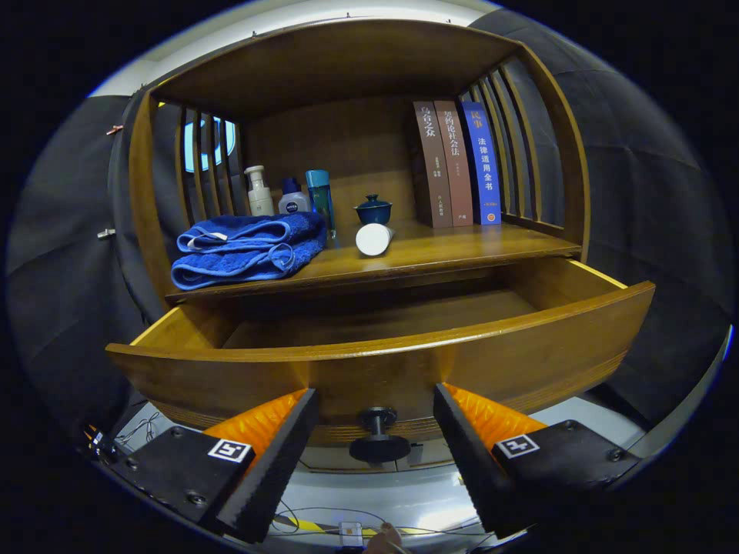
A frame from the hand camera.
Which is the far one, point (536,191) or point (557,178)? It would be point (557,178).
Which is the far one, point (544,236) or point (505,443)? It would be point (544,236).
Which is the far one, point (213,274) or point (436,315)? It would be point (436,315).
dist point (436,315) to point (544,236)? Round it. I get 20 cm.
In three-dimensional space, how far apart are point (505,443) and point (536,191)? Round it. About 38 cm apart.
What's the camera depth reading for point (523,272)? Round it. Its depth is about 34 cm.
